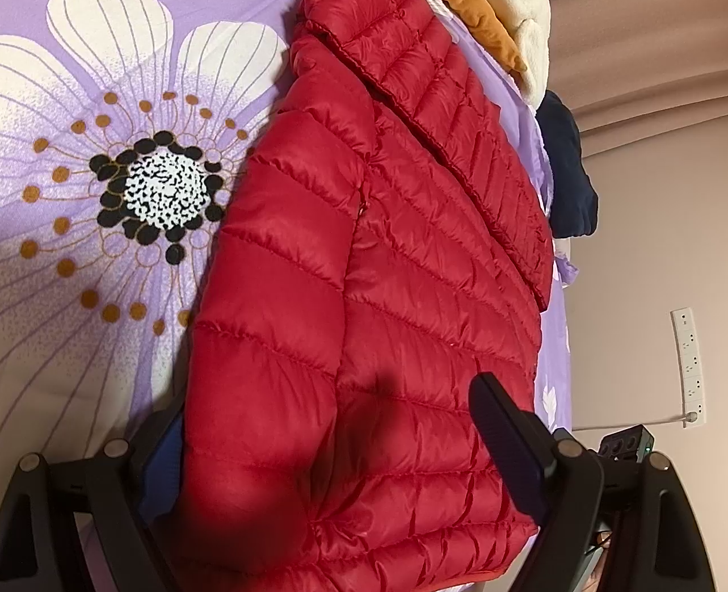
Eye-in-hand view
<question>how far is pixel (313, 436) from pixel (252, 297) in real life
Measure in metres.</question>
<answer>0.057</answer>
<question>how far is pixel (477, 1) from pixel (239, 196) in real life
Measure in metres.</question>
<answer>0.536</answer>
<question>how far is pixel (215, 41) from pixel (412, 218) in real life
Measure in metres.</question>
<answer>0.164</answer>
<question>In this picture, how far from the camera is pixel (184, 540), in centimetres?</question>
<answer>8.2</answer>
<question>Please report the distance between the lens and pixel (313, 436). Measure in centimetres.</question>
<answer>12.4</answer>
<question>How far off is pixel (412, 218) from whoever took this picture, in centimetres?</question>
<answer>21.2</answer>
